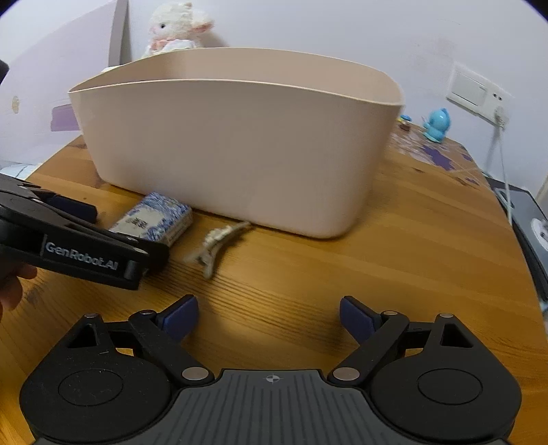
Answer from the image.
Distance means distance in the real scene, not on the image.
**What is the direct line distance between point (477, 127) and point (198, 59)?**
0.578 m

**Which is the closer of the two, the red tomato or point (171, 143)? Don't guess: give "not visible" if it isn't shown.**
not visible

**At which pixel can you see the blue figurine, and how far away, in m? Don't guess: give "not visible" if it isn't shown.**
(437, 124), 0.379 m

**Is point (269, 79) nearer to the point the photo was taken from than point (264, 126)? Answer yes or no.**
no

